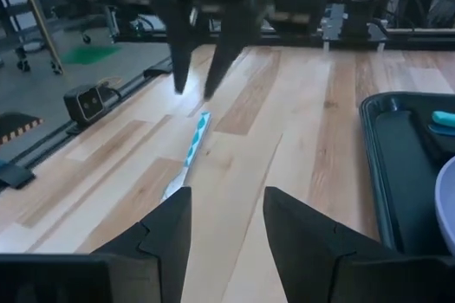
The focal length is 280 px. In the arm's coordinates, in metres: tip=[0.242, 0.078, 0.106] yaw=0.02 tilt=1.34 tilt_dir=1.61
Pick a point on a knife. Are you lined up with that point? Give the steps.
Knife: at (192, 151)
Spot straight below the gripper: below the image
Gap right in the image ≈ -0.028 m
Gap up in the image ≈ 0.200 m
Image right, in the arm's axes = (cos(yaw), sin(yaw)) = (cos(0.02), sin(0.02)) = (1.000, 0.020)
Image up, in the arm's axes = (-sin(yaw), cos(yaw)) = (-0.020, 1.000)
Move = gap right * image right + gap up * image up = -0.028 * (1.000, 0.020) + 0.200 * (-0.020, 1.000) = (-0.032, 0.199) m
Target = tip + move = (0.242, 0.078) + (-0.032, 0.199) = (0.210, 0.277) m
Length of the move = sqrt((-0.032)^2 + 0.199^2) = 0.202 m
Lined up (within 0.02 m)? 0.202 >= 0.02, so no
